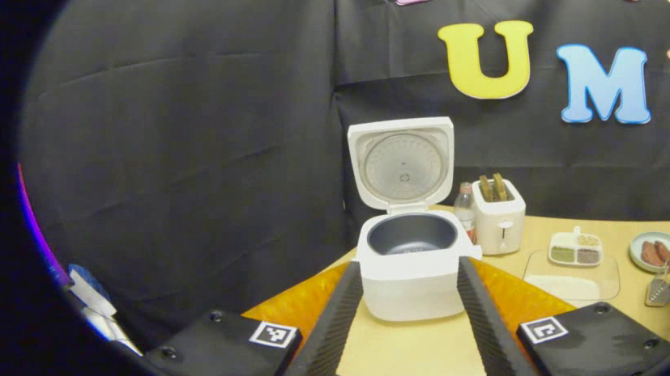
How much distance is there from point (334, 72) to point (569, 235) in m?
1.289

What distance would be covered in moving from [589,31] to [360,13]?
1.040 metres

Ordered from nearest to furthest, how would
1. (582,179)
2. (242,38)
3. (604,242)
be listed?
(604,242) → (582,179) → (242,38)

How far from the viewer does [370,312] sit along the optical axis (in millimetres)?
505

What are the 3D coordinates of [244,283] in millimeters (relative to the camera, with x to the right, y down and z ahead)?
(-386, 438, 941)

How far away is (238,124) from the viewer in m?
0.877

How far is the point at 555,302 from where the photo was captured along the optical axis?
0.218 feet

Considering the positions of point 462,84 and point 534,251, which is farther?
point 462,84

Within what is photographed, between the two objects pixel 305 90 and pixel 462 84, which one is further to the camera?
pixel 305 90

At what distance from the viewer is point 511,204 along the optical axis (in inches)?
22.69

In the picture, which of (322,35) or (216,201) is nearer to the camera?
(216,201)

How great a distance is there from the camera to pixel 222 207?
0.873 metres

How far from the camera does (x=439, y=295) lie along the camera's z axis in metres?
0.434

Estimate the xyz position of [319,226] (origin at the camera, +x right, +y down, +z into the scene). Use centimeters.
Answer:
(-7.8, 20.3, 121.1)

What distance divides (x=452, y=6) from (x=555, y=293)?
3.853 feet

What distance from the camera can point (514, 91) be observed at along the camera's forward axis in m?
0.680

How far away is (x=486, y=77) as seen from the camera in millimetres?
726

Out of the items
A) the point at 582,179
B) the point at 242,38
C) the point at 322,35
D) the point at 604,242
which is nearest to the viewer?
the point at 604,242

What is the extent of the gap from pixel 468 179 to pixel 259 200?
2.719 feet

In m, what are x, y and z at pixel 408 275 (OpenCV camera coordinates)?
(0.120, 0.181, 0.426)

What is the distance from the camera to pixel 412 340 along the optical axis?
1.438 feet

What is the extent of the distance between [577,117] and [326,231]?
3.929ft

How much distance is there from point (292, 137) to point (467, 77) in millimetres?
753
